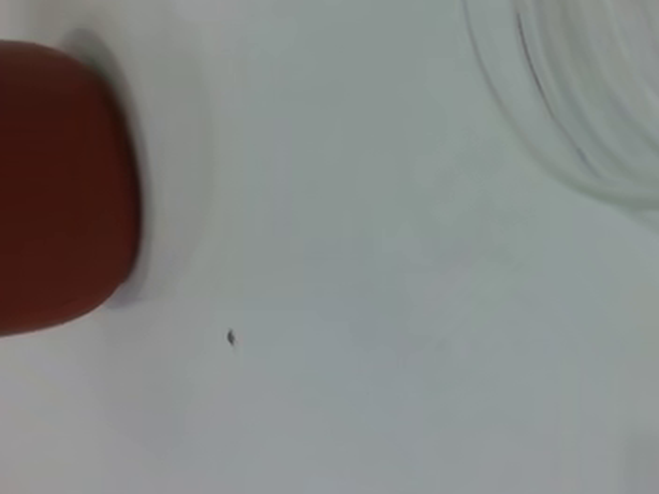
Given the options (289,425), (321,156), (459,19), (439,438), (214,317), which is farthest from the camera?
(214,317)

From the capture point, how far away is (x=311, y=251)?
0.283 metres

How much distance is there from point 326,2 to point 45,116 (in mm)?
121

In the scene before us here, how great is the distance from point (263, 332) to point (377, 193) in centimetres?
7.2

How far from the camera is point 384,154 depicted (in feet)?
0.823

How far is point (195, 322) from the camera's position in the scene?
0.346m

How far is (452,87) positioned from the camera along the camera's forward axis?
22.8cm

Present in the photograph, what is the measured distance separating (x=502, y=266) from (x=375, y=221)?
43 mm

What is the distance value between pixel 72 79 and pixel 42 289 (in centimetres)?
6.6

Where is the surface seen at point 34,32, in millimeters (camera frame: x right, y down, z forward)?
(-106, -78, 420)

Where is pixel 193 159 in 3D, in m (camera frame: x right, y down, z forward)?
(-0.039, -0.025, 0.330)

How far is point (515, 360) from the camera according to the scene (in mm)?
225

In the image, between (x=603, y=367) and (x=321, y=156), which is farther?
(x=321, y=156)

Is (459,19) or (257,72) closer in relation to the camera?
(459,19)

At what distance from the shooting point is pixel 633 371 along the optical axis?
199 mm

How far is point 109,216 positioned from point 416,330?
0.138m

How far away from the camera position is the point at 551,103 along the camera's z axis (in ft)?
0.673

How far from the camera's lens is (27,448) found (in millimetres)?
506

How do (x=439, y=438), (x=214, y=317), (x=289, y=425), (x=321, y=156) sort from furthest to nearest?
1. (x=214, y=317)
2. (x=289, y=425)
3. (x=321, y=156)
4. (x=439, y=438)

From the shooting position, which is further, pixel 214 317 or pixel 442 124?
pixel 214 317

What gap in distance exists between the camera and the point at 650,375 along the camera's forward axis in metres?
0.196

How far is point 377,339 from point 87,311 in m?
0.145

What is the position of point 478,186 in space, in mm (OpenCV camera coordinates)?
(30, -12, 226)
